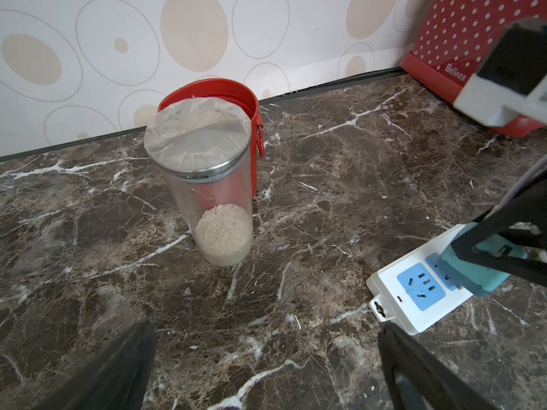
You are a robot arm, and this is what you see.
Prompt: If I flick the teal charger plug @ [480, 279] sideways toward whichever left-or-right border of the image is farthest, does it go left or right?
Response: left

Prompt: With a horizontal ruler's zero at the left edge of the photo, which has the smaller reading, the jar @ [197, 134] or the teal charger plug @ [480, 279]?
Response: the jar

Prompt: If this image loads line by line from the top down, which of the jar @ [197, 134] or the teal charger plug @ [480, 279] appears on screen first?
Response: the jar

Prompt: After mirroring the image left-to-right, which would appear higher, the jar @ [197, 134] or the teal charger plug @ [480, 279]?
Response: the jar

